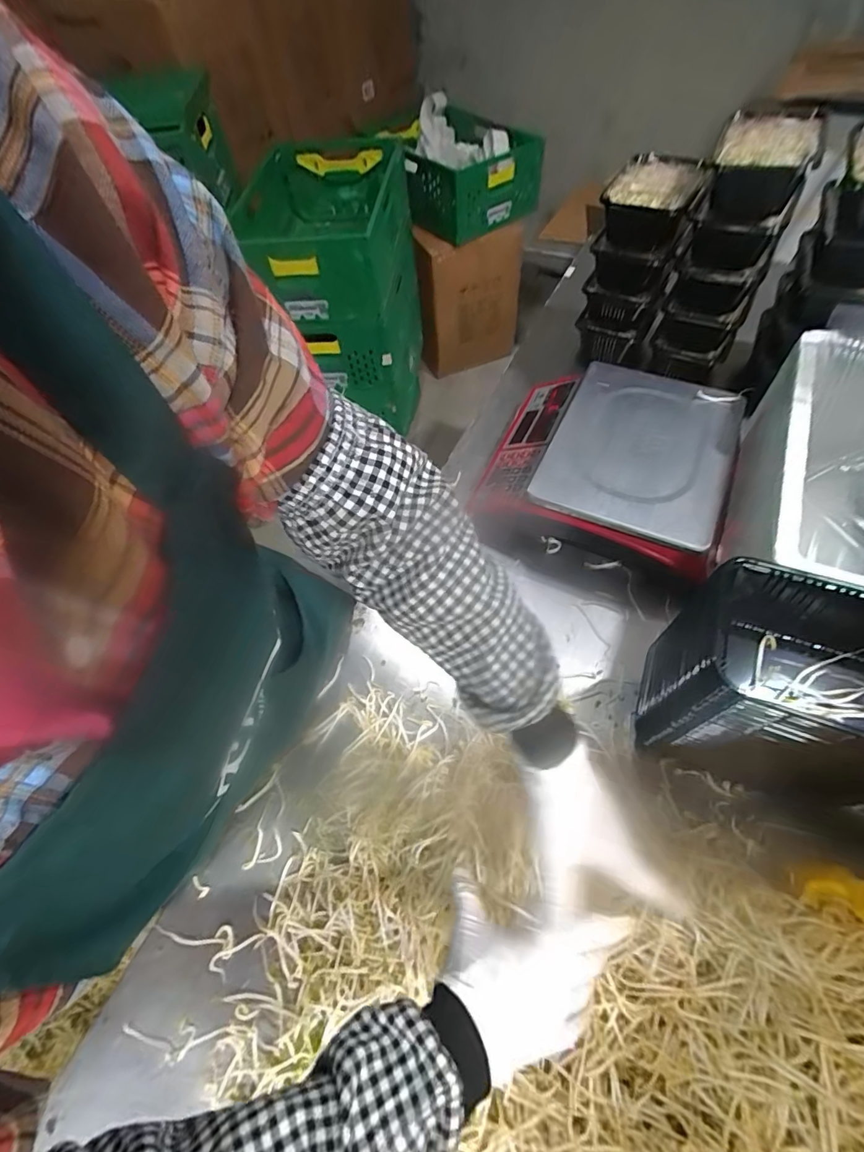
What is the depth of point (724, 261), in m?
0.649
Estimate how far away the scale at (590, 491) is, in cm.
67.1
